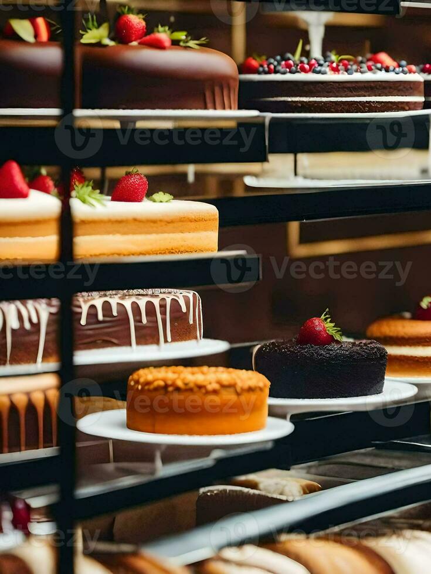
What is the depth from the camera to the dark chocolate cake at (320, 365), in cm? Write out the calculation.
Edges: (253, 368), (386, 368)
True span across the line of sight ≈ 32.0 cm
Span in the image = 386 − 253 = 133 px
Focal length ≈ 2170 px
Distance from the camera = focal length × true span / span in the image = 2170 × 32.0 / 133 = 522.1 cm
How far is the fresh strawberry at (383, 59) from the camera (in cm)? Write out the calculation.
Edges: (370, 55), (397, 65)
True span across the line of sight ≈ 7.4 cm
Span in the image = √((397 − 370)² + (65 − 55)²) = 29 px
Distance from the camera = focal length × true span / span in the image = 2170 × 7.4 / 29 = 553.7 cm
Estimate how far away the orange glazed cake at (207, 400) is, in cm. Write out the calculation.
Edges: (126, 400), (267, 400)
True span across the line of sight ≈ 29.9 cm
Span in the image = 267 − 126 = 141 px
Distance from the camera = focal length × true span / span in the image = 2170 × 29.9 / 141 = 460.2 cm
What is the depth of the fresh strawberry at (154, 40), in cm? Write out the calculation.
Edges: (137, 41), (171, 45)
True span across the line of sight ≈ 7.3 cm
Span in the image = √((171 − 137)² + (45 − 41)²) = 34 px
Distance from the camera = focal length × true span / span in the image = 2170 × 7.3 / 34 = 465.9 cm
